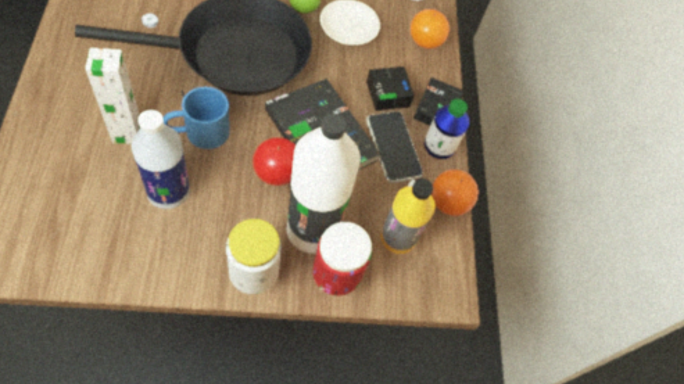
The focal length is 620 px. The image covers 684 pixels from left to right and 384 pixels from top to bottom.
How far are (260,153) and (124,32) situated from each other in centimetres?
33.7

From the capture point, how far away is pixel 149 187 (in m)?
0.967

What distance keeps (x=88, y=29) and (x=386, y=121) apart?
53.7 centimetres

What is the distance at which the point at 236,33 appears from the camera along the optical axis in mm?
1203

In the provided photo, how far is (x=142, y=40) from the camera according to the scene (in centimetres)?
110.9

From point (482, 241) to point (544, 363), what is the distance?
0.490 meters

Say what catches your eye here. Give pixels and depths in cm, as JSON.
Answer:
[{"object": "box", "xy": [114, 93], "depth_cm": 94.4}, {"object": "bottle", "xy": [408, 216], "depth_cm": 91.8}, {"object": "mug", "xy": [204, 110], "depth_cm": 109.6}]

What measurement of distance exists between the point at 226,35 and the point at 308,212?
48.5 centimetres

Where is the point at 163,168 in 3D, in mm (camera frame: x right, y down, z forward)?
(-256, -35, 909)

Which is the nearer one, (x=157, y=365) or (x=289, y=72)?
(x=289, y=72)

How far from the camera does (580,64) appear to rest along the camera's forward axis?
1320 mm

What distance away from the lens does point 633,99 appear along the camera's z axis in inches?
43.13

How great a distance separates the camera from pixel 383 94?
1134mm

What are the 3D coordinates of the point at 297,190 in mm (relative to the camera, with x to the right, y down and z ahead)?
(-61, -2, 862)

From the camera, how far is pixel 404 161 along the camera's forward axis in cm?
110.8

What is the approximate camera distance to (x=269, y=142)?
102.1 centimetres
